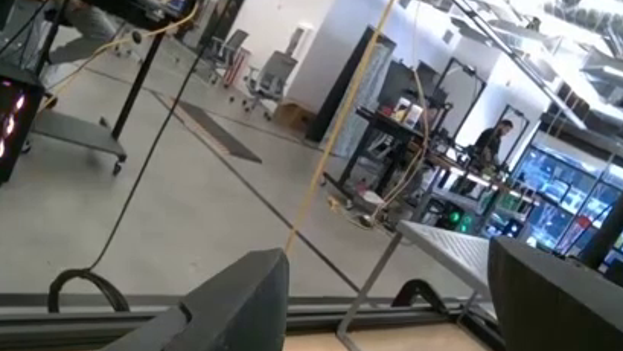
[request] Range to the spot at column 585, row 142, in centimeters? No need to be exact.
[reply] Around 454 cm
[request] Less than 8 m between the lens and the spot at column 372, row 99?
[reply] Yes
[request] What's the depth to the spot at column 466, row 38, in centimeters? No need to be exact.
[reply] Around 498 cm
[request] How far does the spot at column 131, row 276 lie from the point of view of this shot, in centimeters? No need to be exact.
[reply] Around 202 cm
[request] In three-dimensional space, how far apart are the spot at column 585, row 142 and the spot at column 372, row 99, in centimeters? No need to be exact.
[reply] Around 208 cm
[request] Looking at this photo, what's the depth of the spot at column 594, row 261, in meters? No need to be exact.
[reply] Around 1.04 m
